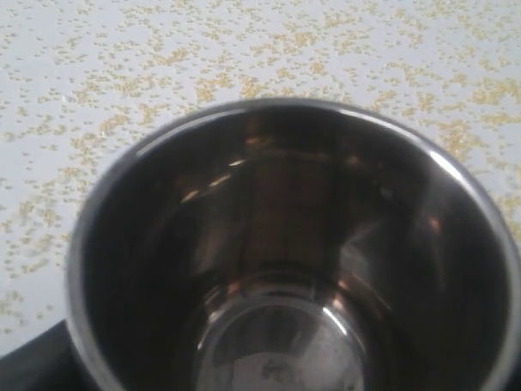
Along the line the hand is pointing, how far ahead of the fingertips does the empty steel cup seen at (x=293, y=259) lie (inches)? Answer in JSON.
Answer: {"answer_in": 0.6}
